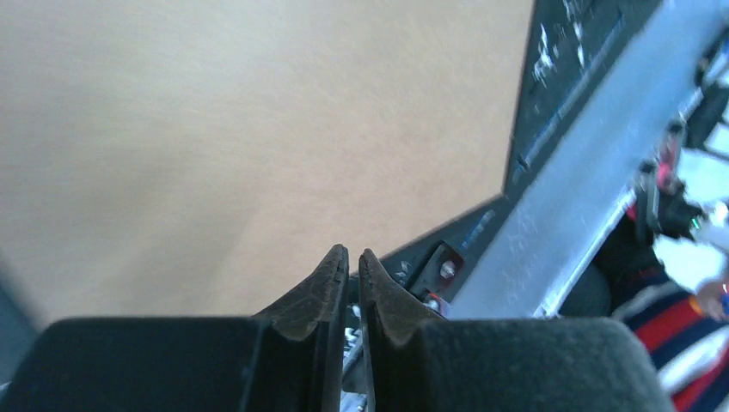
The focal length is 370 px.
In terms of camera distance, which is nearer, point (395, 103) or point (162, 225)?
point (162, 225)

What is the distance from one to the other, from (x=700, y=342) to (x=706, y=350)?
0.059 feet

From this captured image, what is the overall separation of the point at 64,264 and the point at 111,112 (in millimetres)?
85

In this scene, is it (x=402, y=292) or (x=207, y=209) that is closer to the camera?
(x=402, y=292)

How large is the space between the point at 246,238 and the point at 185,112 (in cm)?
9.0

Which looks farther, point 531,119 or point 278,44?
point 531,119

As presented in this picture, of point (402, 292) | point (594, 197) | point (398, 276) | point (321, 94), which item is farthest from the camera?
point (594, 197)

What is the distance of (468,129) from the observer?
0.344 meters

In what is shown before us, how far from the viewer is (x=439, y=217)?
377 mm

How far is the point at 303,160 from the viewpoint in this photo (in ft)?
0.815

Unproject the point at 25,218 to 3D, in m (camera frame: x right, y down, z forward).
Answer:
(-0.158, 0.004, 0.174)

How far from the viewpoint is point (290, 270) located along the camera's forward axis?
28.4 centimetres

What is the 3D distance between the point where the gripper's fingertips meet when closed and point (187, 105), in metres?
0.122

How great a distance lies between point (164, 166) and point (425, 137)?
20.0 centimetres

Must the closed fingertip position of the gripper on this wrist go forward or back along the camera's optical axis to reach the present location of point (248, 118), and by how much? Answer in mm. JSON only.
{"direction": "forward", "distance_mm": 66}

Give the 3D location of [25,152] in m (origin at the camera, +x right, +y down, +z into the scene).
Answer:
(-0.150, -0.026, 0.165)

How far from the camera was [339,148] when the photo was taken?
262mm

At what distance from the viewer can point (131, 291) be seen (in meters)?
0.219

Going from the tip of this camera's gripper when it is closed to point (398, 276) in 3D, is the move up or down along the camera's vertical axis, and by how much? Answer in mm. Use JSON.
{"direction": "down", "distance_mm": 52}

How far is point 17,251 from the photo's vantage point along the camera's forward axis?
0.178 m

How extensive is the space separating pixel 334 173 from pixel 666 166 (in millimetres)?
908

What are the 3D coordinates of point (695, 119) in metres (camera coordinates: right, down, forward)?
(0.830, -0.222, 0.902)

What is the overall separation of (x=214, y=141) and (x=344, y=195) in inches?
4.16

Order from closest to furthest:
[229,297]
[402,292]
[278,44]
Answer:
[402,292] → [278,44] → [229,297]

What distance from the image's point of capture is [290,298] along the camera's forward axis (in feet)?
0.300

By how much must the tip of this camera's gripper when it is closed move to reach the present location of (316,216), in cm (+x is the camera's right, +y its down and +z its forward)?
(-2.8, -1.3, 12.5)

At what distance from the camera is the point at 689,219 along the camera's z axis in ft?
3.048
